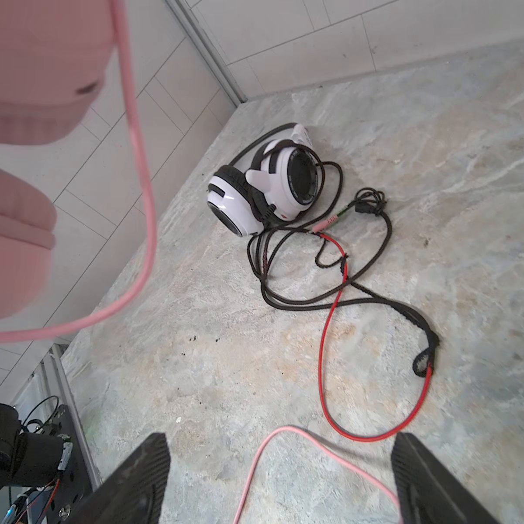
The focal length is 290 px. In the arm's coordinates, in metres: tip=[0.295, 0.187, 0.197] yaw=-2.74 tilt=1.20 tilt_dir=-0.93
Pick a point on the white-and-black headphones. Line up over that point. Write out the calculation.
White-and-black headphones: at (256, 199)
Where the gripper would land: (401, 493)
Error right in the image ≈ -0.086 m
Error up in the image ≈ 0.291 m
Image right, in the arm's axes = (cos(yaw), sin(yaw)) = (cos(-2.74), sin(-2.74)) = (-0.920, -0.391)
Image up, in the arm's axes = (-sin(yaw), cos(yaw)) = (0.391, -0.920)
Move = error right · image right + error up · image up = -0.086 · (-0.920, -0.391) + 0.291 · (0.391, -0.920) = (0.193, -0.234) m
New position = tip + move = (0.295, 0.187) + (0.193, -0.234) = (0.488, -0.047) m
Distance to move = √(0.193² + (-0.234)²) = 0.303 m
Lined up before the move (within 0.02 m)? 0.303 ≥ 0.02, so no
